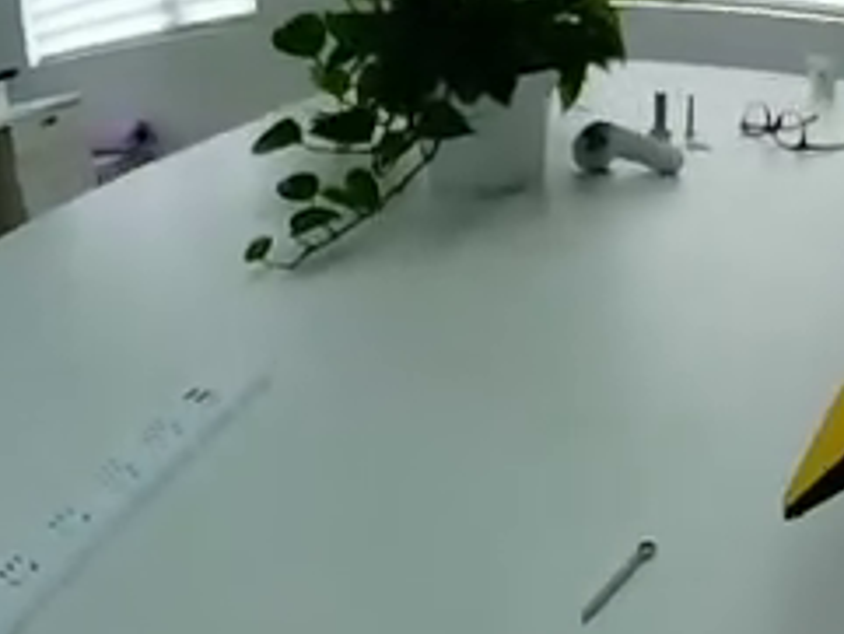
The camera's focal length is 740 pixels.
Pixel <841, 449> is 9.5 centimetres above the work surface.
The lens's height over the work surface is 23.1 centimetres.
